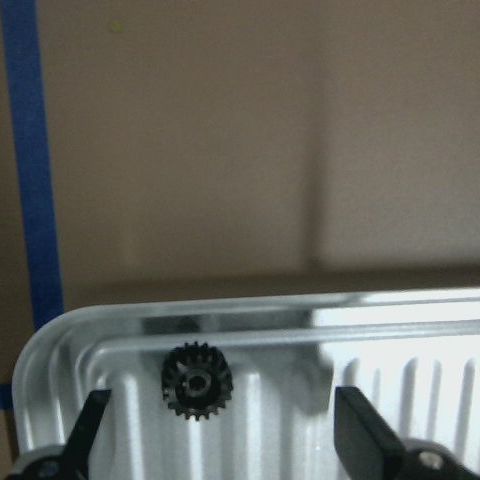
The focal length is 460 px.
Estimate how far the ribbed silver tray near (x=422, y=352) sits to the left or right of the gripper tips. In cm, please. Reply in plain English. I need to move sideways to line up with the ribbed silver tray near (x=422, y=352), and the move is 6.4 cm to the right.
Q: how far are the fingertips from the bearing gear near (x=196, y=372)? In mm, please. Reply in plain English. The gap between the jaw tips and the bearing gear near (x=196, y=372) is about 30 mm.
